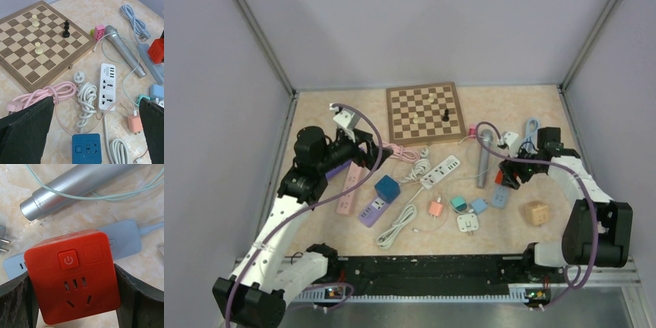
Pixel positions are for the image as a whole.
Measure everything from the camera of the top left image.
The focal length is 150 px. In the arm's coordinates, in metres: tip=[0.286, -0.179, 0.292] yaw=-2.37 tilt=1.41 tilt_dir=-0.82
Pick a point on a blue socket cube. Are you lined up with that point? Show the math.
Blue socket cube: at (86, 148)
Where the gripper would land if lowered straight down: (80, 136)
Offset right in the image ≈ 0.013 m
Offset up in the image ≈ -0.022 m
Image right, in the arm's axes = (cos(yaw), sin(yaw)) = (cos(-2.37), sin(-2.37)) = (-0.717, -0.697)
Image up, in the arm's axes = (-sin(yaw), cos(yaw)) = (0.697, -0.717)
Move = offset right · image right + offset up · image up = 0.013 · (-0.717, -0.697) + (-0.022) · (0.697, -0.717) = (-0.025, 0.007) m
Goal = tip + move = (0.286, -0.179) + (-0.025, 0.007) = (0.261, -0.172) m
Length of the move = √((-0.025)² + 0.007²) = 0.026 m
Lined up (within 0.02 m)? 0.026 ≥ 0.02, so no
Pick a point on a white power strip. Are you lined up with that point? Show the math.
White power strip: at (107, 87)
Where the gripper would land if lowered straight down: (80, 136)
Offset right in the image ≈ 0.078 m
Offset up in the image ≈ 0.157 m
Image right, in the arm's axes = (cos(yaw), sin(yaw)) = (cos(-2.37), sin(-2.37)) = (-0.717, -0.697)
Image up, in the arm's axes = (-sin(yaw), cos(yaw)) = (0.697, -0.717)
Move = offset right · image right + offset up · image up = 0.078 · (-0.717, -0.697) + 0.157 · (0.697, -0.717) = (0.054, -0.167) m
Goal = tip + move = (0.286, -0.179) + (0.054, -0.167) = (0.340, -0.346) m
Length of the move = √(0.054² + (-0.167)²) = 0.176 m
Lined up (within 0.02 m)? 0.176 ≥ 0.02, so no
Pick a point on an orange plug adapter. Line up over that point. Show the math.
Orange plug adapter: at (134, 123)
Where the gripper would land if lowered straight down: (80, 136)
Offset right in the image ≈ 0.149 m
Offset up in the image ≈ 0.052 m
Image right, in the arm's axes = (cos(yaw), sin(yaw)) = (cos(-2.37), sin(-2.37)) = (-0.717, -0.697)
Image up, in the arm's axes = (-sin(yaw), cos(yaw)) = (0.697, -0.717)
Move = offset right · image right + offset up · image up = 0.149 · (-0.717, -0.697) + 0.052 · (0.697, -0.717) = (-0.071, -0.141) m
Goal = tip + move = (0.286, -0.179) + (-0.071, -0.141) = (0.215, -0.320) m
Length of the move = √((-0.071)² + (-0.141)²) = 0.158 m
Lined up to begin with (within 0.02 m)? 0.158 ≥ 0.02, so no
